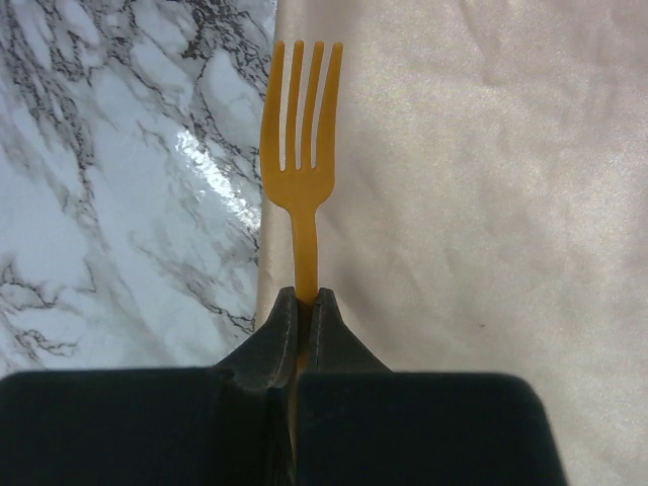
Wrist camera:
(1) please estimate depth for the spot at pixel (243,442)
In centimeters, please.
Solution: I'd estimate 4.8 centimeters.
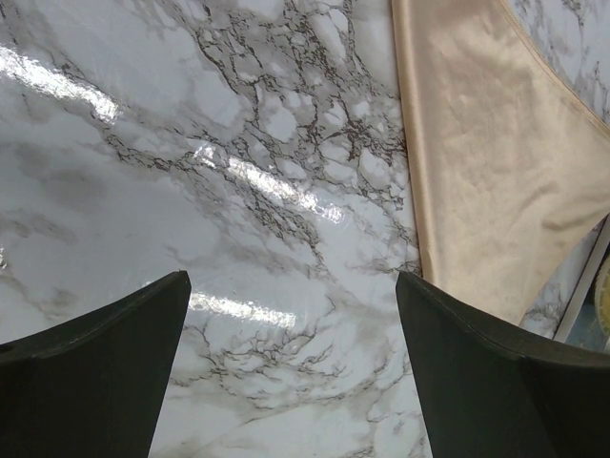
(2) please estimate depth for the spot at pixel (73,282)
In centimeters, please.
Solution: I'd estimate 20.4 centimeters.
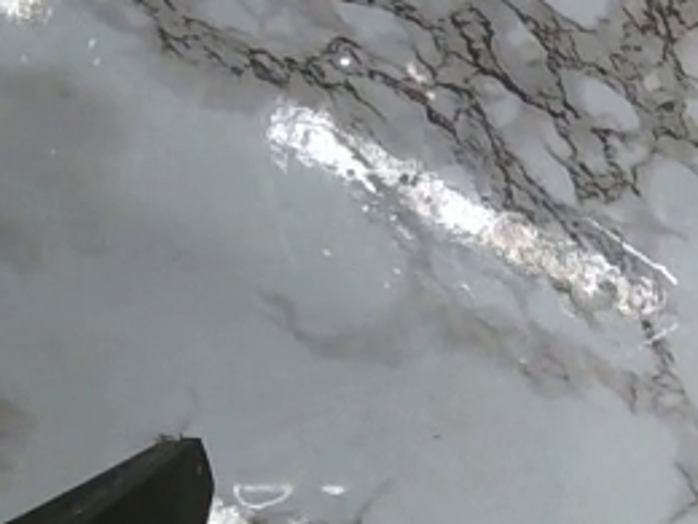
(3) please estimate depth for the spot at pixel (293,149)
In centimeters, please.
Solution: I'd estimate 23.8 centimeters.
